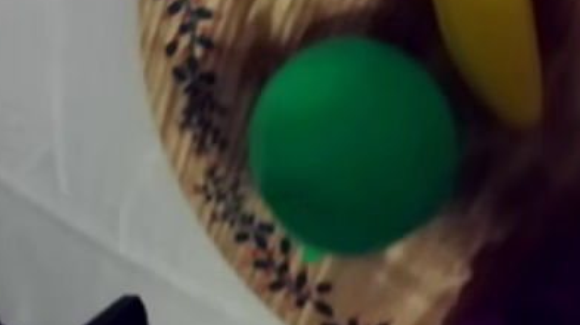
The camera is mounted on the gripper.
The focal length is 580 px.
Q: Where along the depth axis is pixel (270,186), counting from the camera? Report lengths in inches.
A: 6.5 in
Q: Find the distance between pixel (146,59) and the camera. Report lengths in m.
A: 0.223 m
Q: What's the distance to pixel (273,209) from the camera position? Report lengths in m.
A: 0.169 m
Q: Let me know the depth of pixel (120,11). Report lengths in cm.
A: 23.6 cm
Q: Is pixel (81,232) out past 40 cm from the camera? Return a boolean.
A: False
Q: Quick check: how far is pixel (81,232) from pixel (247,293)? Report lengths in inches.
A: 3.9 in
